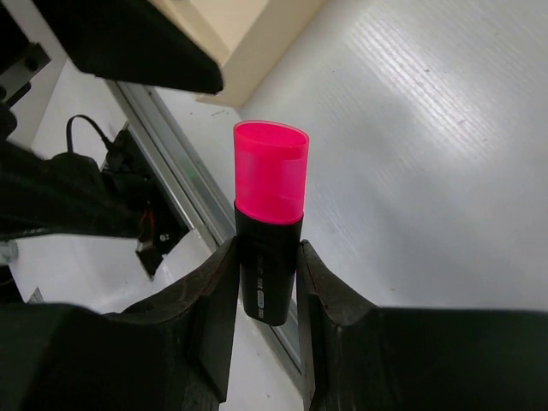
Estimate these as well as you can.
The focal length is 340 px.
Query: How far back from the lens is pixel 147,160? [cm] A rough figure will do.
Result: 49 cm
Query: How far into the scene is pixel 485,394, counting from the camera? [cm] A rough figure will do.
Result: 3 cm
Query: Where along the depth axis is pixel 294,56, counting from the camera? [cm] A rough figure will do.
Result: 36 cm
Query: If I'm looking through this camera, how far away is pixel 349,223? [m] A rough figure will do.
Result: 0.35 m
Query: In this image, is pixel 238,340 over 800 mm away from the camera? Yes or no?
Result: No
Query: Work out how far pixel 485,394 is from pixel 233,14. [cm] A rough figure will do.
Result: 44 cm
